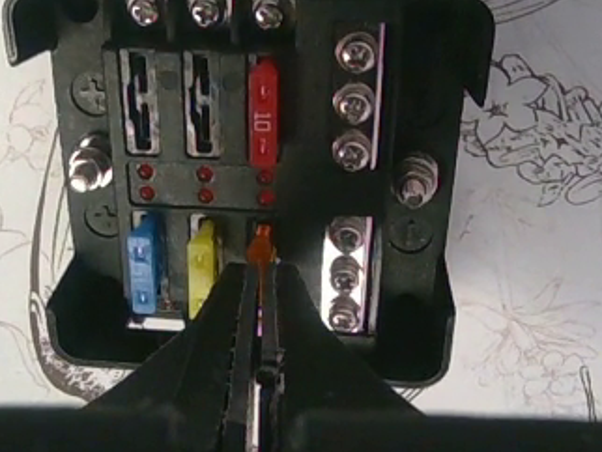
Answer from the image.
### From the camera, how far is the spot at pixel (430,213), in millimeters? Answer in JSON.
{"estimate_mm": 158}

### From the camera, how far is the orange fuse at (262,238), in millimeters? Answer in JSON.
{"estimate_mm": 153}

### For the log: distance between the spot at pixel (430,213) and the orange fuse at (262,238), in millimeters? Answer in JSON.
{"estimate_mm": 36}

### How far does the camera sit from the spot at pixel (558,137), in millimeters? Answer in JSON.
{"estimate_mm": 170}

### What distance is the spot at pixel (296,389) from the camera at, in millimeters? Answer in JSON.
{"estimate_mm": 83}

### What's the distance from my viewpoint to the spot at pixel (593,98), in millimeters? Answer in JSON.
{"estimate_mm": 165}

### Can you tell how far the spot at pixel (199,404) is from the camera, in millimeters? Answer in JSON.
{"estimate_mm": 77}

